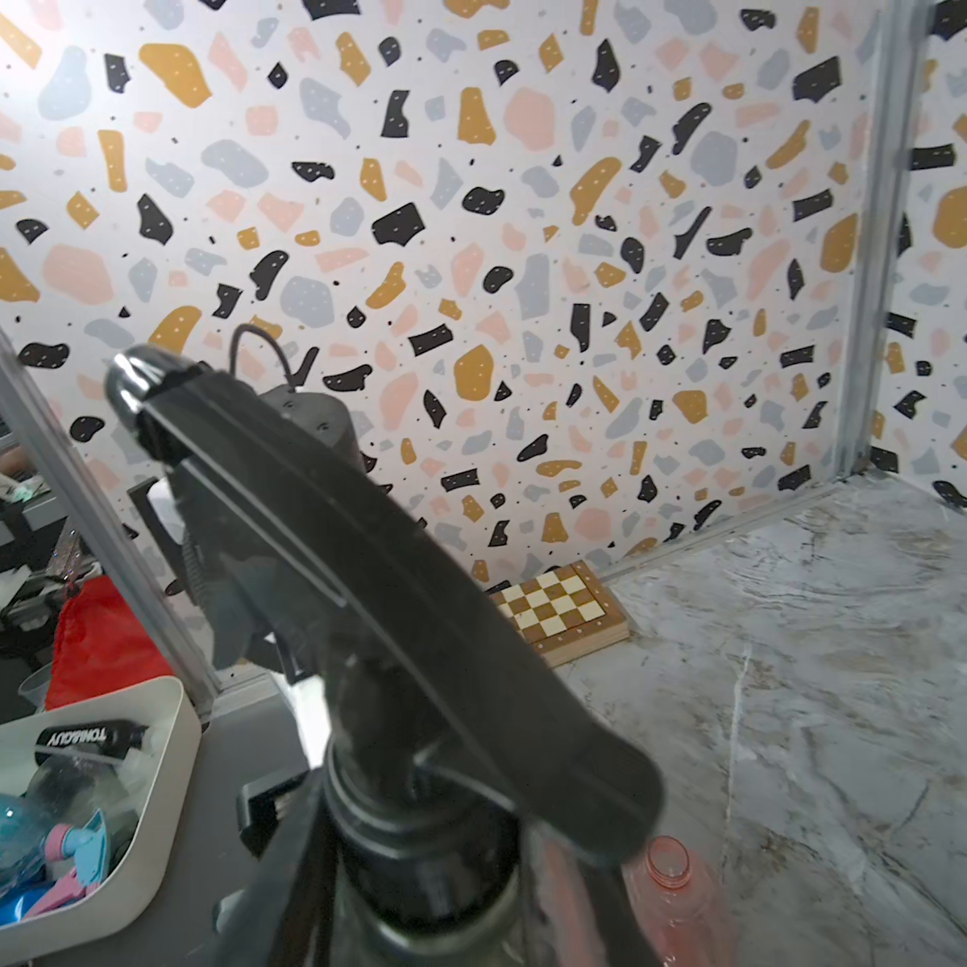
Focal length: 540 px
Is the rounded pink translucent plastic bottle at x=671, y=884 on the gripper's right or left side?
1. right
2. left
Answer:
1
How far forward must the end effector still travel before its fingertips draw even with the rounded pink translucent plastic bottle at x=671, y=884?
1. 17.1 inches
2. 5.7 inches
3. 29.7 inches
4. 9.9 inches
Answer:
2
